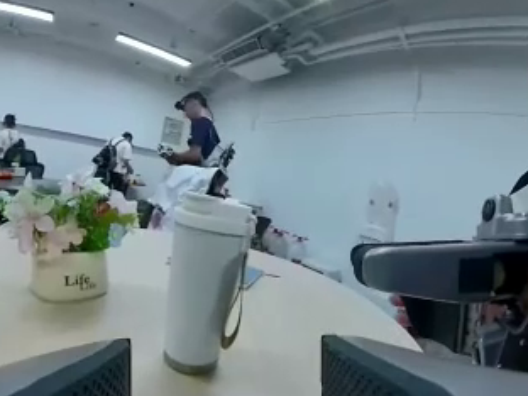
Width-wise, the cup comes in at 7.2 centimetres.
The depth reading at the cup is 24.6 centimetres.
